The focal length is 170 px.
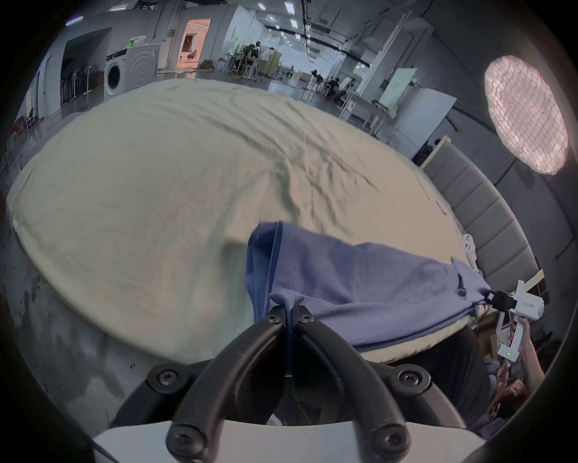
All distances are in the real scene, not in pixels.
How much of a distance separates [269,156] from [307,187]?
91 millimetres

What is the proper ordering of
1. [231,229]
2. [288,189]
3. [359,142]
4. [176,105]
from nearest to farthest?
[231,229]
[288,189]
[176,105]
[359,142]

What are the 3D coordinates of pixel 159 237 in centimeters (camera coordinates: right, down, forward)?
(-13.4, 0.5, 14.5)

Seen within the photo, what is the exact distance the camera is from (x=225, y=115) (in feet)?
1.130

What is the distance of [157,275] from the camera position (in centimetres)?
12.5

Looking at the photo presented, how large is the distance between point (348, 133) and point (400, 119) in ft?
11.544

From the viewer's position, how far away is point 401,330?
15.8 centimetres

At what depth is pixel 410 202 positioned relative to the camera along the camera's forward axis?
44.7 centimetres

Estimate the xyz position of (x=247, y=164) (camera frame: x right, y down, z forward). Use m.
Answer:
(-0.066, -0.106, 0.250)

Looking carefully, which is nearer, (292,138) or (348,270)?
(348,270)

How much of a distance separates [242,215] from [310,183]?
0.135 m

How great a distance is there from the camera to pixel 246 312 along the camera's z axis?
14.0cm

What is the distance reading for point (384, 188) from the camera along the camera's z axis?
1.328 ft

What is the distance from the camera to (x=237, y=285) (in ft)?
0.497

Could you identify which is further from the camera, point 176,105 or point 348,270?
point 176,105

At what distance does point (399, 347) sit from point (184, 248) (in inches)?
11.05

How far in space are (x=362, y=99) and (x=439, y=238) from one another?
10.300 feet

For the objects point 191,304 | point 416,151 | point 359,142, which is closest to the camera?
point 191,304

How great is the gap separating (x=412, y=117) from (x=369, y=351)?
3.920 m

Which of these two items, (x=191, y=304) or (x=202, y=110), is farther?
(x=202, y=110)

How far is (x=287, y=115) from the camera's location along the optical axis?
48.9 centimetres

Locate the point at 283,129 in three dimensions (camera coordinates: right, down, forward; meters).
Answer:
(-0.014, -0.262, 0.389)

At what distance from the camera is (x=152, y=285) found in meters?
0.119
